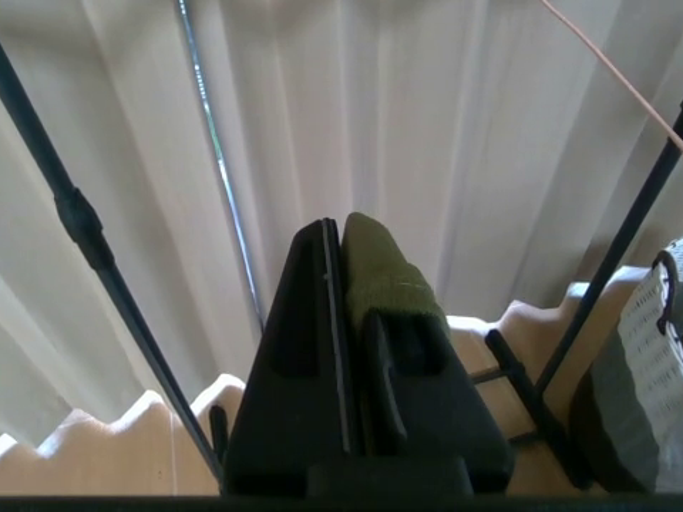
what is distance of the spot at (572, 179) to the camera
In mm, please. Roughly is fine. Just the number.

988

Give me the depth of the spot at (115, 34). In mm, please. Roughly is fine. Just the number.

563

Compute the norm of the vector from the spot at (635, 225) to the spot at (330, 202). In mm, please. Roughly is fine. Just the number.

477

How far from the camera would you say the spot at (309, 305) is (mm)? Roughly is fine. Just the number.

92

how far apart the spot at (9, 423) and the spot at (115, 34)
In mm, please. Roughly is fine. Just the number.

941

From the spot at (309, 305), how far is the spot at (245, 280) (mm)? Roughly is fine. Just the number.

821

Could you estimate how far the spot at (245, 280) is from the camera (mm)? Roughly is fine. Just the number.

892

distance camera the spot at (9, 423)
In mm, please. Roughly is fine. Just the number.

1019

